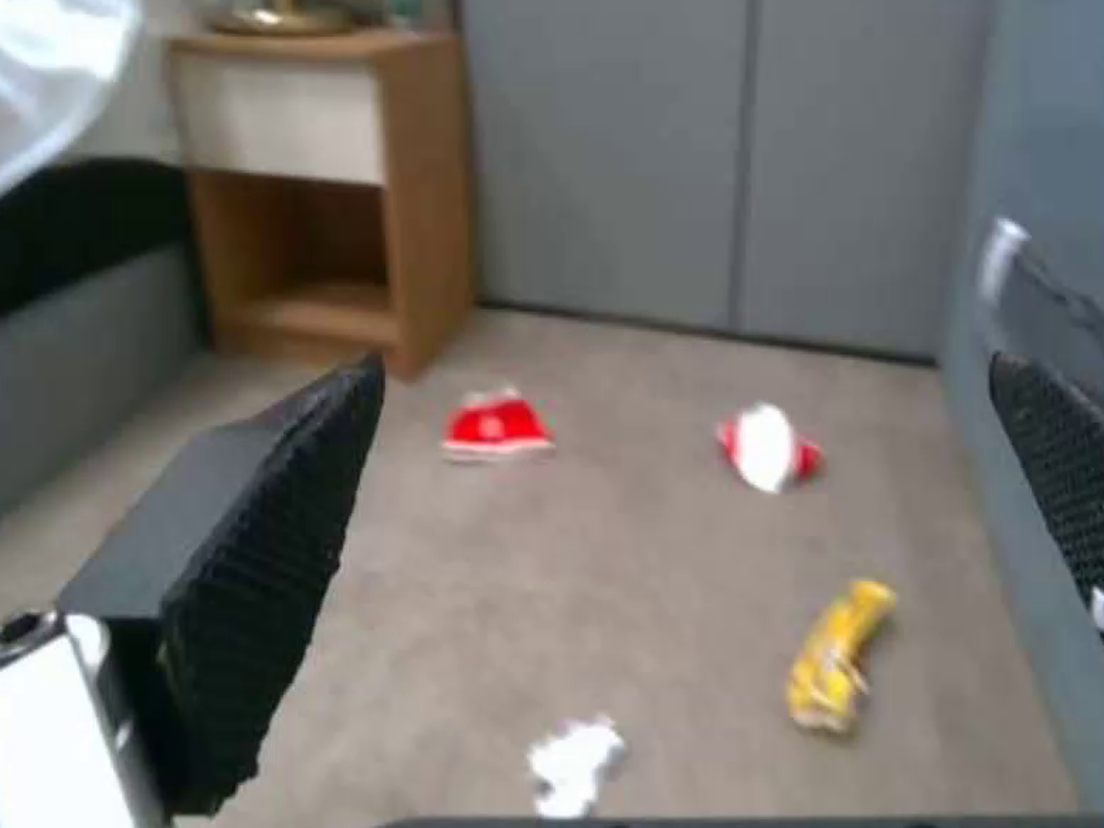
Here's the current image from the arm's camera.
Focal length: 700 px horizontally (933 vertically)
Prompt: What distance separates the flat red-and-white packet at (498, 430) from the small crumpled white tissue at (576, 762)?
Response: About 495 mm.

Prompt: Straight-line distance, the crinkled yellow wrapper at (835, 675) to the rounder red-and-white packet at (767, 447)?
Response: About 360 mm.

Prompt: Now determine: the rounder red-and-white packet at (767, 447) or the crinkled yellow wrapper at (835, 675), which is farther from the camera?
Response: The rounder red-and-white packet.

